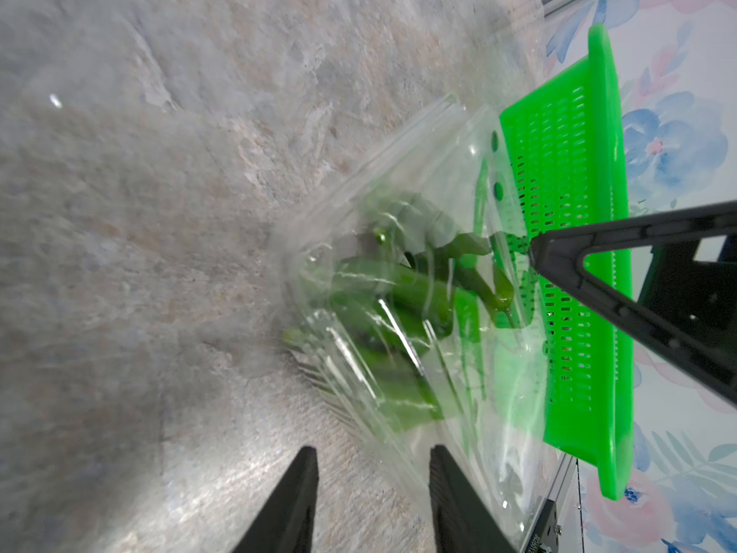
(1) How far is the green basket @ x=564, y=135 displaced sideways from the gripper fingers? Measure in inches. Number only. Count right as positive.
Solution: 6.2
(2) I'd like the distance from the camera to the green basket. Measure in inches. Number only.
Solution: 10.1
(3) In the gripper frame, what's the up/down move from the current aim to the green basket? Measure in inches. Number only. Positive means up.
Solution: 2.9
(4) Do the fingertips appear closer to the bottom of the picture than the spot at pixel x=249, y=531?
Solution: no
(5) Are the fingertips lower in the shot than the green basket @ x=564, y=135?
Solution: yes
